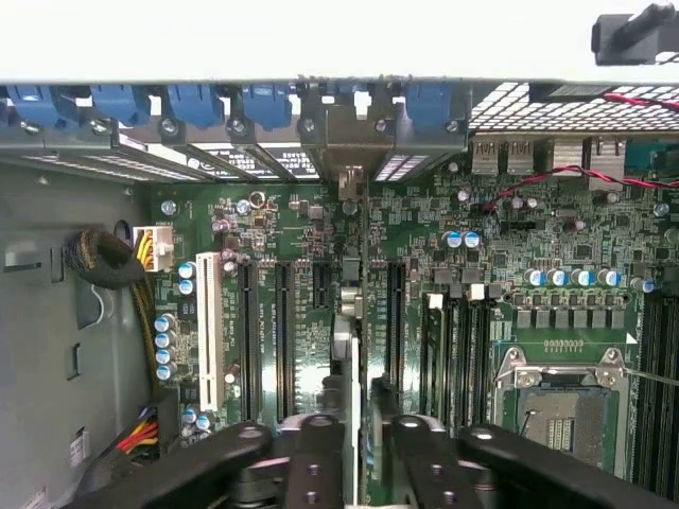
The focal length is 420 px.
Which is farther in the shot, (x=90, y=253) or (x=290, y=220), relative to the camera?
(x=290, y=220)

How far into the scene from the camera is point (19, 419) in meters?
0.15

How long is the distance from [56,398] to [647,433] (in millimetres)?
302

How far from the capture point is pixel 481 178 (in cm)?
22.3

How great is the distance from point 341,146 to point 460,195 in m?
0.11

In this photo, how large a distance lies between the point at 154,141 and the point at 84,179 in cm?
8.0

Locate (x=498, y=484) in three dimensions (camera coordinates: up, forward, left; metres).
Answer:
(-0.052, 0.095, -0.037)

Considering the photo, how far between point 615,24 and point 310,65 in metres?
0.06

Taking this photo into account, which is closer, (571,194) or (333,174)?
(333,174)

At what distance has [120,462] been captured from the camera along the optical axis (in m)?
0.19

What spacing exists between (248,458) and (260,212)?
15.5 centimetres

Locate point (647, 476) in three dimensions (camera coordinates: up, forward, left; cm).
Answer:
(-12.5, 23.8, -17.8)

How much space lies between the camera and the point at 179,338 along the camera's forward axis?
0.767 feet

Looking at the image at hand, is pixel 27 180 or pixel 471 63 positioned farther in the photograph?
pixel 27 180

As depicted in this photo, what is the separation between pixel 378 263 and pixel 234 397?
11.1 centimetres

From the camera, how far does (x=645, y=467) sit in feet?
0.78

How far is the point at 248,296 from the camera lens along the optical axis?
23.2cm

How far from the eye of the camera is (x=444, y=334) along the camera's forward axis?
229 millimetres

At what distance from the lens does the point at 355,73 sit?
0.08 m

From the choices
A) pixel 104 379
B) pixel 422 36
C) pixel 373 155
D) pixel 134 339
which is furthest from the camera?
pixel 134 339

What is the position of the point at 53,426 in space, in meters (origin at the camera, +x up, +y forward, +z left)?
(-0.067, 0.166, 0.115)

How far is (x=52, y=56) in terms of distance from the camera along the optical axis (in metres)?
0.08

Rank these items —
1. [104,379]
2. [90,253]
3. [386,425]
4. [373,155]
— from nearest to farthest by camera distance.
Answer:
1. [386,425]
2. [373,155]
3. [90,253]
4. [104,379]
